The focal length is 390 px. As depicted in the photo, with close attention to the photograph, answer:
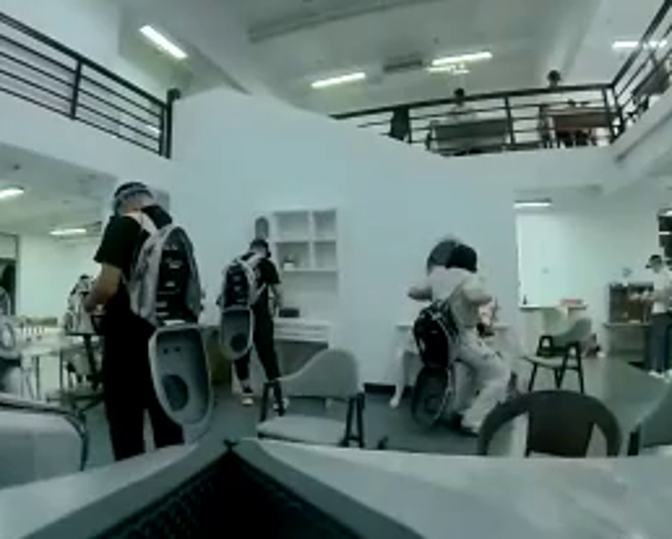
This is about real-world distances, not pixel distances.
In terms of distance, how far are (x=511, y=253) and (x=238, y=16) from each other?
5.863 m

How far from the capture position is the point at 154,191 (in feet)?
14.804

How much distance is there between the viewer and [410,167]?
3.901 meters

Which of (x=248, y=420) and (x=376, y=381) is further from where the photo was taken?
(x=376, y=381)

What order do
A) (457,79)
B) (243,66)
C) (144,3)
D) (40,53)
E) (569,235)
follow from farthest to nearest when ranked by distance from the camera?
(457,79), (243,66), (569,235), (144,3), (40,53)

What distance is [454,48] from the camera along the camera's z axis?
7190mm

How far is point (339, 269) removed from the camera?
12.924 ft

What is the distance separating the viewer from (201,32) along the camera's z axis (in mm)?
5415

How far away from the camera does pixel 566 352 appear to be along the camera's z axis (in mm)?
3166

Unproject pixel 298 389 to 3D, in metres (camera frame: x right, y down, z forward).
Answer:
(-0.185, 0.636, 2.050)

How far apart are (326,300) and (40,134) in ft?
10.805

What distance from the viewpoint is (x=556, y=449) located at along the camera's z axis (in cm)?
151.6

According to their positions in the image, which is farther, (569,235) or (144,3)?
(569,235)

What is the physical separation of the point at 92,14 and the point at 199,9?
6.762 ft

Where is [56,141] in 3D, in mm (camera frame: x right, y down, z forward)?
(-2683, -1270, 3090)

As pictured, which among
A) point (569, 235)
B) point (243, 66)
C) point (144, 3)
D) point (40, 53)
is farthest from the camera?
point (243, 66)

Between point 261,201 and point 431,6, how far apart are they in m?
4.773

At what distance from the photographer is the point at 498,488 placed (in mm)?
729

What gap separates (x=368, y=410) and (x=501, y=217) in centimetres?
215.3

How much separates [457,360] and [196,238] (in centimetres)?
310.6

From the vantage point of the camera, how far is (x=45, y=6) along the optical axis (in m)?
2.958

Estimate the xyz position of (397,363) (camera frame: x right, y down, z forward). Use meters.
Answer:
(0.582, 0.867, 3.711)
